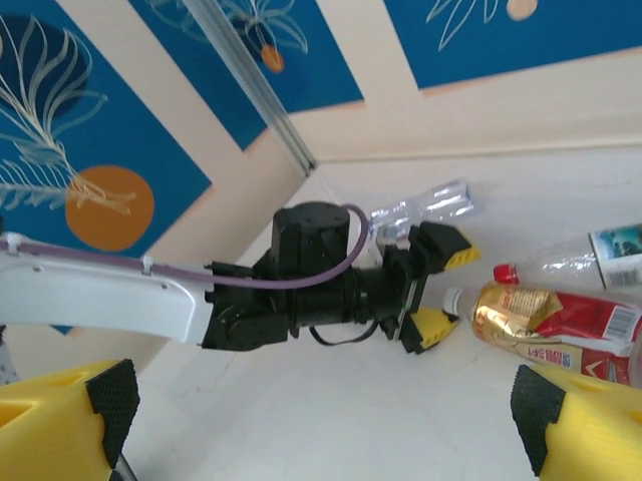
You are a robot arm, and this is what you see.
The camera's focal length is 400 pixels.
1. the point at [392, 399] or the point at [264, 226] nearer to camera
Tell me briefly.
Closer: the point at [392, 399]
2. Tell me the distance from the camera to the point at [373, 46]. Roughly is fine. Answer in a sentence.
It's about 0.67 m away.
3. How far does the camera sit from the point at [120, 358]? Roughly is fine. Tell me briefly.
Approximately 0.78 m.
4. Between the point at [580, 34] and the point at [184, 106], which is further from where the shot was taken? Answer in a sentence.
The point at [184, 106] is further.
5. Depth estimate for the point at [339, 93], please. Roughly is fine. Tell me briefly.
0.80 m, roughly.
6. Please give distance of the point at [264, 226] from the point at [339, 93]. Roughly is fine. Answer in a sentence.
I'd say 0.37 m.
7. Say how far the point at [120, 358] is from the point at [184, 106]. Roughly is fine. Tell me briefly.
~0.53 m
